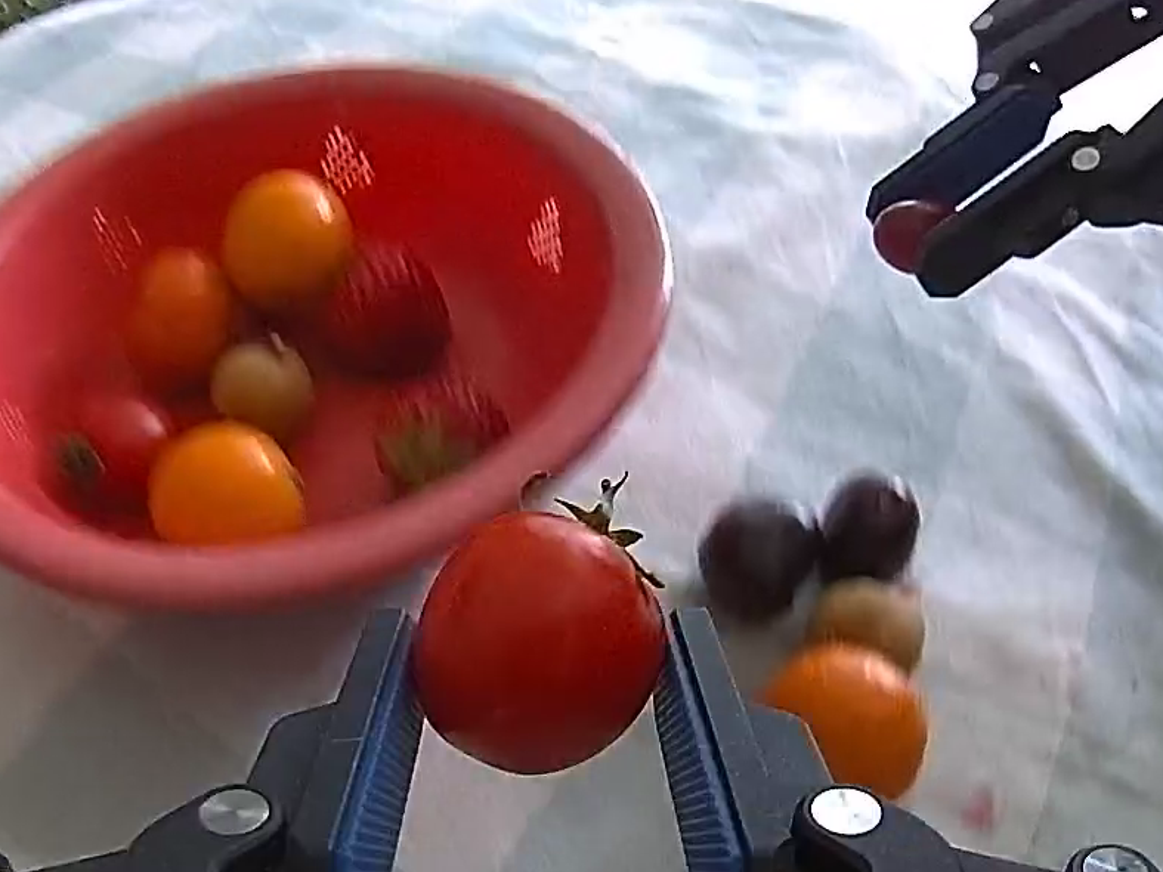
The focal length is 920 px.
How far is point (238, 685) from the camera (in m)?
0.20
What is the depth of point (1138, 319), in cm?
29.3
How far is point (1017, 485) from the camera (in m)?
0.24
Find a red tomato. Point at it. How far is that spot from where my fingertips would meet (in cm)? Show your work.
Where the fingertips would meet: pixel (535, 648), depth ~ 13.1 cm
Red tomato: pixel (540, 643), depth ~ 10.6 cm
Ahead = object depth - fingertip depth = 10.6 - 13.1 = -2.5 cm
Right of the fingertips ~ 0.1 cm
Down from the fingertips ~ -0.7 cm
Distance = sqrt(ahead**2 + right**2 + down**2) = sqrt((-2.5)**2 + 0.1**2 + (-0.7)**2) = 2.6 cm
